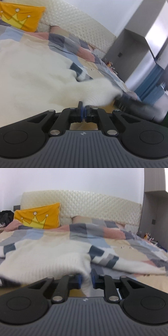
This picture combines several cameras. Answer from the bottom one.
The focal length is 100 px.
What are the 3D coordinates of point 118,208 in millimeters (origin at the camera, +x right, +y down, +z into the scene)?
(476, -597, 1156)

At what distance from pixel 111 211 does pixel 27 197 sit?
46.56 inches

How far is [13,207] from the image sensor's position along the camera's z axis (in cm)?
111.5

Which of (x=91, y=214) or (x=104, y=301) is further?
(x=91, y=214)

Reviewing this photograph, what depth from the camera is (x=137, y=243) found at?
0.851 m

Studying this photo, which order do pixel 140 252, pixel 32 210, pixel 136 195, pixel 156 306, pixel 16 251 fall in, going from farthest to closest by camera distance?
1. pixel 136 195
2. pixel 32 210
3. pixel 140 252
4. pixel 16 251
5. pixel 156 306

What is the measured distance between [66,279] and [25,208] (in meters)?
1.394

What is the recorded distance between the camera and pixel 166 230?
1.059 m

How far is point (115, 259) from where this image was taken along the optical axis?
1.513 feet

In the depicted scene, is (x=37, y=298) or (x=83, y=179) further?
(x=83, y=179)

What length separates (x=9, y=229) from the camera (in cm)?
78.0

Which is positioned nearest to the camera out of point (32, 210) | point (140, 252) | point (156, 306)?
point (156, 306)

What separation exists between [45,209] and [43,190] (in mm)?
309

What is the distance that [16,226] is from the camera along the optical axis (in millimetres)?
806

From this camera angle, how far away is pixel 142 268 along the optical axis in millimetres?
436

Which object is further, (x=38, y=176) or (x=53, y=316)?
(x=38, y=176)

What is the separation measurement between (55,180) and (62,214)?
1.897ft

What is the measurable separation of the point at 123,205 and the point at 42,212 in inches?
42.42

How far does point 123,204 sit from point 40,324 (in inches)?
56.28

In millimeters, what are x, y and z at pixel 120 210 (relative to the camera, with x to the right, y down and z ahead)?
(506, -569, 1168)

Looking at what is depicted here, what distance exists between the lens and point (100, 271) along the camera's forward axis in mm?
415

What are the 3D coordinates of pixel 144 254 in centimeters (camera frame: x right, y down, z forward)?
(46.8, 2.6, 64.4)

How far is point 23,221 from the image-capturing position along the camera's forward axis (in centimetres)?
94.4
